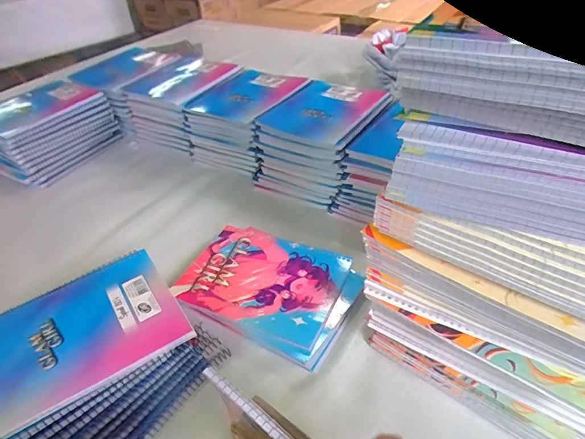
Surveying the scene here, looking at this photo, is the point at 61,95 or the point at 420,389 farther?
the point at 61,95

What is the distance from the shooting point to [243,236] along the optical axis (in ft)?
1.937

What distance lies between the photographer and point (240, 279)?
0.527 metres

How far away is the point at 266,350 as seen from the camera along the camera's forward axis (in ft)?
1.504

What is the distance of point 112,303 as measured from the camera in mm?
431

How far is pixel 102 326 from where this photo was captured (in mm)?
413

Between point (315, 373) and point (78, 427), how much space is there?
23.1cm

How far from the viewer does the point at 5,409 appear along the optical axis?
1.138 feet

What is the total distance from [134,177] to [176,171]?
0.287ft

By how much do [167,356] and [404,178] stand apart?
0.990 ft

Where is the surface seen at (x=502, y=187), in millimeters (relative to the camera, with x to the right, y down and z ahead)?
(131, -20, 253)

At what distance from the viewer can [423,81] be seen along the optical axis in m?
0.246

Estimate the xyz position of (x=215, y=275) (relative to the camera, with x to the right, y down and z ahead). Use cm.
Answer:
(-10.2, 7.4, 53.4)

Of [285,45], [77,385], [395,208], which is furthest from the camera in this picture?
[285,45]

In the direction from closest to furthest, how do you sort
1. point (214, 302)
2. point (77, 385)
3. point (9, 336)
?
1. point (77, 385)
2. point (9, 336)
3. point (214, 302)

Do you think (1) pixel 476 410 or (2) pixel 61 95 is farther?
(2) pixel 61 95

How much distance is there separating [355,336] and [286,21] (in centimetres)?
153.3

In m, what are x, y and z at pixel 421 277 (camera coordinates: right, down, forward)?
(0.108, 0.049, 0.340)

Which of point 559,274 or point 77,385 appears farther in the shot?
point 77,385

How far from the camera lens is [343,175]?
62.3cm

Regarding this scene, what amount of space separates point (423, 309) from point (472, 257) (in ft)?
0.285

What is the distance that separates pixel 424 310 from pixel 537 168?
16.9 centimetres

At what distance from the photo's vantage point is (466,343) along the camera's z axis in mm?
335
